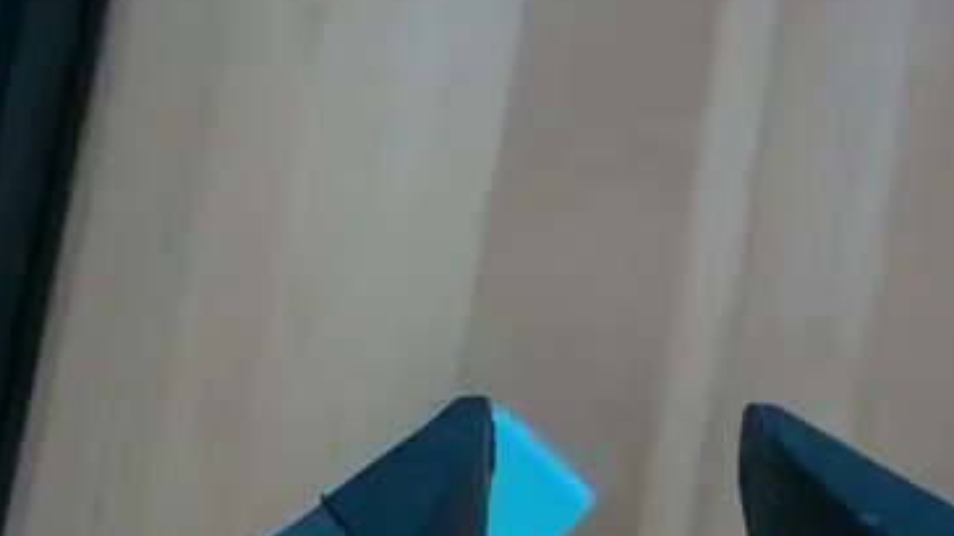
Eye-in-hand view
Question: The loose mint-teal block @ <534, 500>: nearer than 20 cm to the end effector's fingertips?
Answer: yes

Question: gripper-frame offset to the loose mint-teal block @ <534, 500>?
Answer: 1.2 cm to the left / 5.3 cm down / 6.7 cm forward

